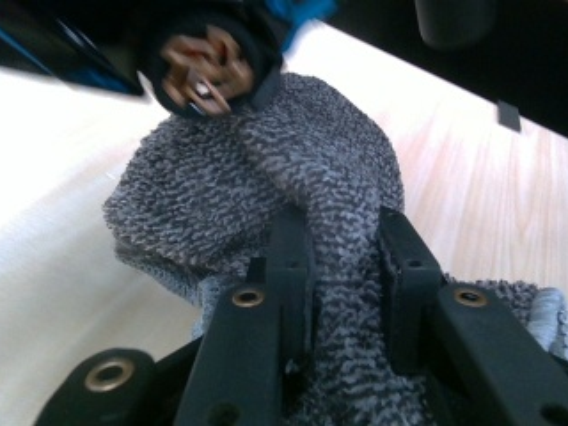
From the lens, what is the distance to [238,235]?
0.093 metres

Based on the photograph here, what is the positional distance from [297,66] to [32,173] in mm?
212

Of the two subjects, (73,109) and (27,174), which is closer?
(27,174)

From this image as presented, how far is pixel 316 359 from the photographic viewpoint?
0.073 metres

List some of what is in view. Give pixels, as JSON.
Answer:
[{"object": "grey cloth", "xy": [315, 205]}]

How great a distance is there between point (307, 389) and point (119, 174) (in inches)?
6.27

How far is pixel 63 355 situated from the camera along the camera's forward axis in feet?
0.443

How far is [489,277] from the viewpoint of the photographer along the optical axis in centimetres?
20.7

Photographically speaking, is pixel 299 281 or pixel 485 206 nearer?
pixel 299 281

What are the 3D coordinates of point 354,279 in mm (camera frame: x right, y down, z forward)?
(14, 13, 74)

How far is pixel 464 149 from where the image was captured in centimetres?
29.4

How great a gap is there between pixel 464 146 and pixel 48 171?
10.97 inches

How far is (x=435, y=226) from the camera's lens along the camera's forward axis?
22.6 centimetres

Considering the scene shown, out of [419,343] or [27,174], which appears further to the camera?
[27,174]

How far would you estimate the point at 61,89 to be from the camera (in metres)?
0.229

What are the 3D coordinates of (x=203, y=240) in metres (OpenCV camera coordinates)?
(-0.019, 0.007, 0.093)

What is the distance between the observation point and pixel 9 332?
5.37 inches

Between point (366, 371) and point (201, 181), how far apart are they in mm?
56
